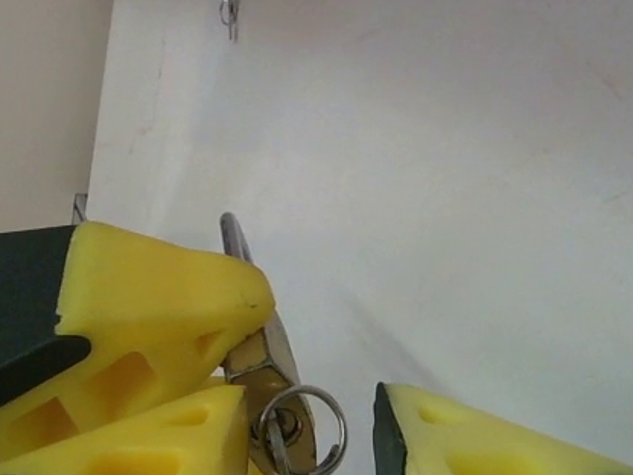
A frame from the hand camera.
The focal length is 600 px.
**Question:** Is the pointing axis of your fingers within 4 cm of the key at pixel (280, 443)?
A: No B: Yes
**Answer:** B

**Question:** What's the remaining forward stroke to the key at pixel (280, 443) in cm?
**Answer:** 0.6 cm

